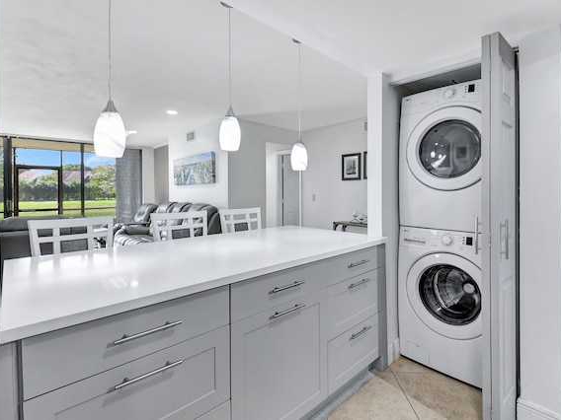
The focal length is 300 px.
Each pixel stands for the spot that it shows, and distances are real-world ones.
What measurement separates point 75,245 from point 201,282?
2782 mm

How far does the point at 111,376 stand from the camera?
946mm

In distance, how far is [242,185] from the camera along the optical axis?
198 inches

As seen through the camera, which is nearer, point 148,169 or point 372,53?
point 372,53

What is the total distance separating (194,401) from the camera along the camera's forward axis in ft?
3.69

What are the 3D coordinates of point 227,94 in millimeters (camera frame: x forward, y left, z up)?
(3625, 623, 1381)

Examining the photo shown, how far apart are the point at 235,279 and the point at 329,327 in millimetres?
745

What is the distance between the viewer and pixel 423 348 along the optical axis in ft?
7.09

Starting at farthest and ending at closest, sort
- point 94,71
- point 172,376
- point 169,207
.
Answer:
point 169,207 → point 94,71 → point 172,376

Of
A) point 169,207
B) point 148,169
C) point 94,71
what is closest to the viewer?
point 94,71

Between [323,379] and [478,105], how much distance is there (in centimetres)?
185

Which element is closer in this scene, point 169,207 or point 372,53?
point 372,53

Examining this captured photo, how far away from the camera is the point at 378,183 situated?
7.33 ft

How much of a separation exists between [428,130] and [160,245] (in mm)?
1965

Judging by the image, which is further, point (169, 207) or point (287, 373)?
point (169, 207)

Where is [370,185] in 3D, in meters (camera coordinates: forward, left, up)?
(2.30, -0.69, 0.19)

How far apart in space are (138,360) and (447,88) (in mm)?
2243

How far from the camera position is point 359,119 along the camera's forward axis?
486cm

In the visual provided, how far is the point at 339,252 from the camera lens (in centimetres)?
174

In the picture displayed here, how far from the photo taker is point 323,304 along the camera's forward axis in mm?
1662

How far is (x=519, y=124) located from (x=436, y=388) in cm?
171

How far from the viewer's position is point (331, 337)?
1708mm

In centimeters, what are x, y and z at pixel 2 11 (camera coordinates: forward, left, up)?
(201, 180, 129)
